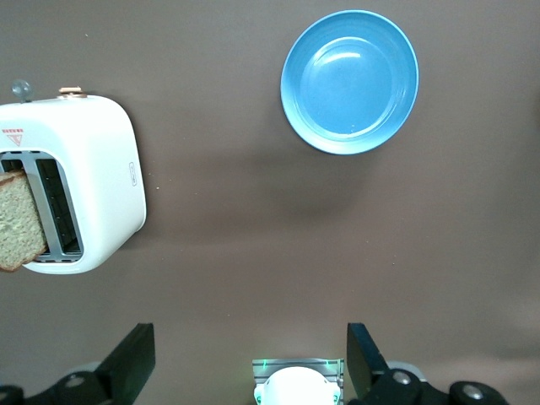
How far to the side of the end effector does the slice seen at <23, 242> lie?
left 29.5 cm
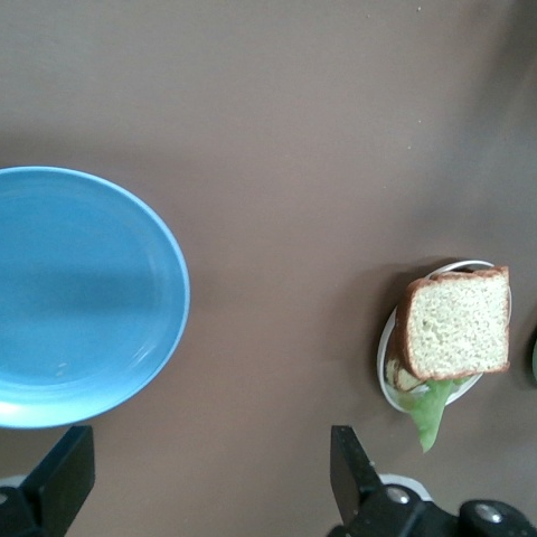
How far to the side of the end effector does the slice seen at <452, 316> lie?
right 22.1 cm
